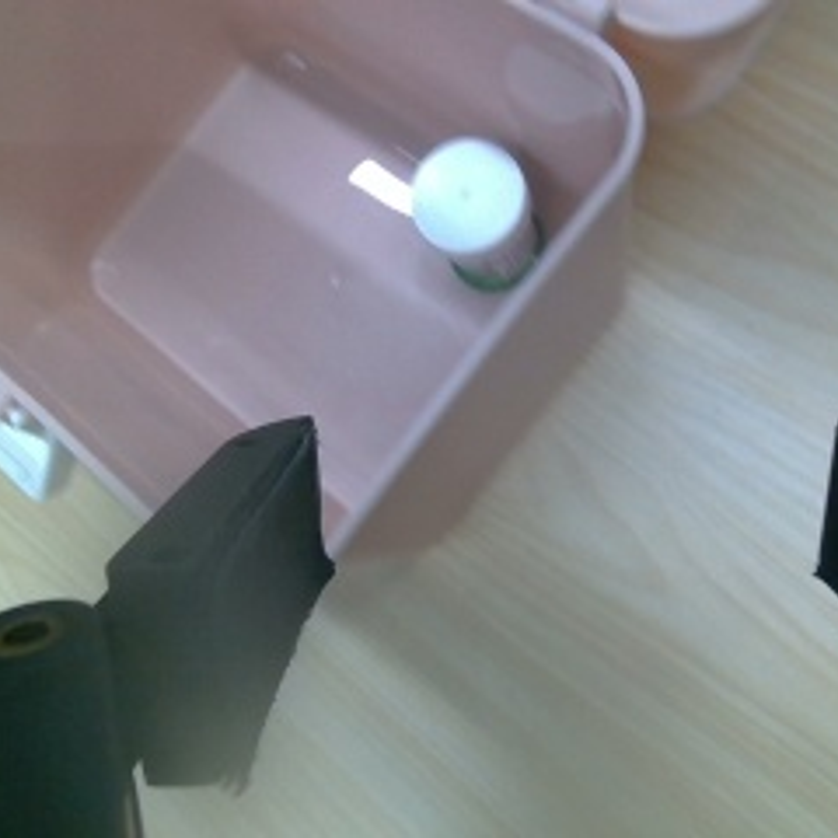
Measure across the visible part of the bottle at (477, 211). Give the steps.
True span ≈ 3.8 cm
Endpoints: (436, 249), (521, 172)
Span in pixels = √((521 − 436)² + (249 − 172)²) = 115 px
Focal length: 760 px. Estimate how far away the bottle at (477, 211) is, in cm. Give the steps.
Depth = focal length × true span / span in pixels = 760 × 3.8 / 115 = 25.1 cm
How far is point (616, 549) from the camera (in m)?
0.29
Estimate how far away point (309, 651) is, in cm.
30.2
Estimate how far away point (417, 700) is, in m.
0.29
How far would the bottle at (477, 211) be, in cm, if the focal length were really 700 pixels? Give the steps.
Depth = focal length × true span / span in pixels = 700 × 3.8 / 115 = 23.1 cm
